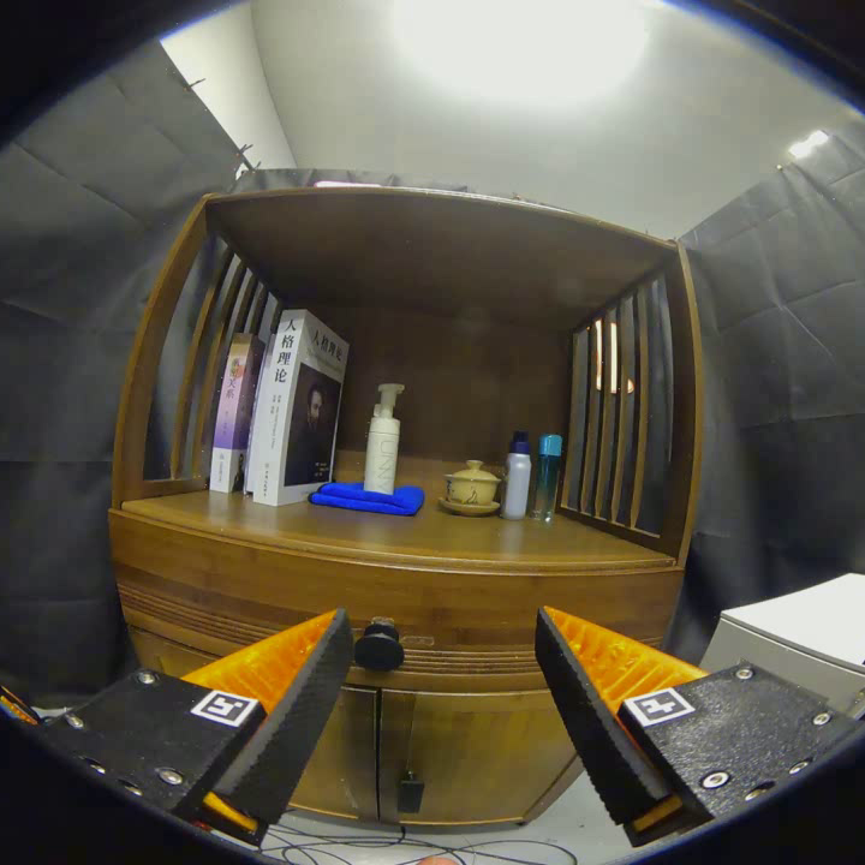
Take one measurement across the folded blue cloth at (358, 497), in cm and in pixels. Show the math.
Actual size ~ 14.5 cm
Edges: (311, 495), (423, 502)
Size in the image = sqrt((423 - 311)**2 + (502 - 495)**2) = 112 px
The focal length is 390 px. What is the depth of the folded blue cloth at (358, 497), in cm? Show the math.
Distance from the camera = focal length * actual size / size in the image = 390 * 14.5 / 112 = 50.5 cm
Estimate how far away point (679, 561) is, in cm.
30.8
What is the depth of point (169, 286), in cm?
28.9
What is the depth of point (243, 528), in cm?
29.7
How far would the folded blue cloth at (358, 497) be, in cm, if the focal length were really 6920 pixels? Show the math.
Distance from the camera = focal length * actual size / size in the image = 6920 * 14.5 / 112 = 895.9 cm
